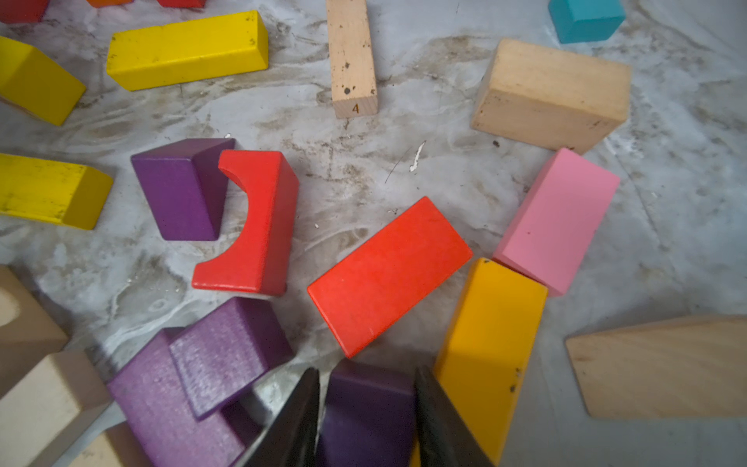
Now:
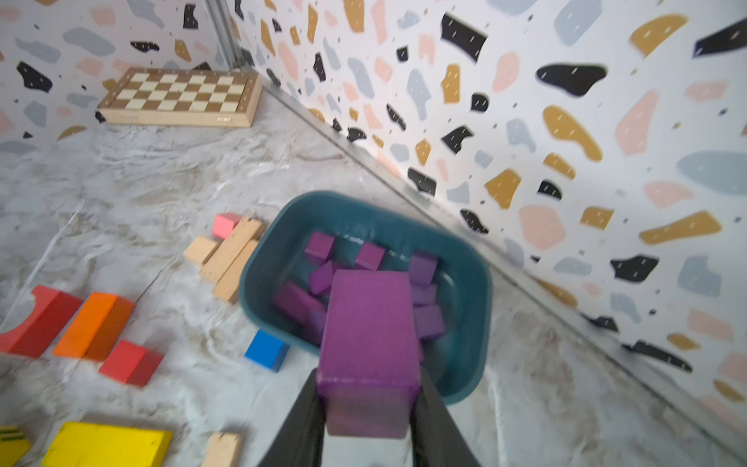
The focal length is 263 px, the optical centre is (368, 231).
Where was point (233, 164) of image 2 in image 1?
out of view
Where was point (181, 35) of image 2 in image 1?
out of view
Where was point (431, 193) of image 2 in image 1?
out of view
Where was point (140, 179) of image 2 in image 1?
out of view
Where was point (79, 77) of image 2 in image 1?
out of view
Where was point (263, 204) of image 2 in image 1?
out of view
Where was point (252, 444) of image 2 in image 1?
[381, 16]
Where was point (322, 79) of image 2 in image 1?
out of view
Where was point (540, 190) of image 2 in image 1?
out of view
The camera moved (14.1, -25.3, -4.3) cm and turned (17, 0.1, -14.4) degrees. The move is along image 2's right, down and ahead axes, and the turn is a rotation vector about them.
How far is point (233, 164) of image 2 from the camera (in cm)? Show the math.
Same point in image 1: out of view, so can't triangulate
Estimated depth ≈ 42.4 cm
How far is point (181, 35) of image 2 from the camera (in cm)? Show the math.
Same point in image 1: out of view, so can't triangulate
Estimated depth ≈ 52.5 cm
